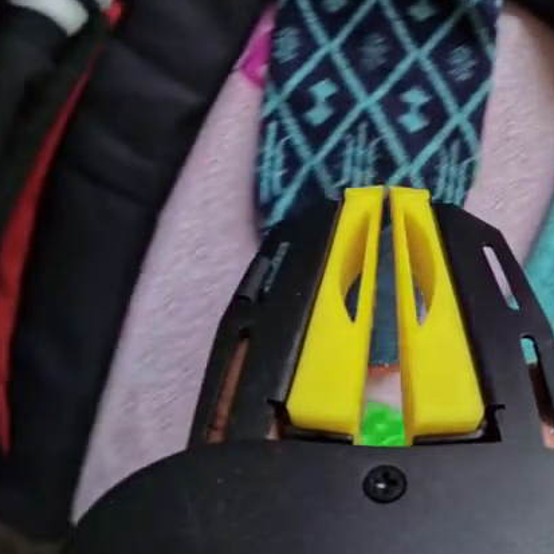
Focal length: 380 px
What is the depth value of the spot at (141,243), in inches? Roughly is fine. about 9 inches
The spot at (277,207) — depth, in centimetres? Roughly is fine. about 21 centimetres
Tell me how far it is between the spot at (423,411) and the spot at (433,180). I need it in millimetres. about 161 millimetres
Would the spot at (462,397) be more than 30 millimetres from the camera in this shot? yes
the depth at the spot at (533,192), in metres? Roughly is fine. about 0.20 metres
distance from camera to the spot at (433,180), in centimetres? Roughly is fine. about 19 centimetres
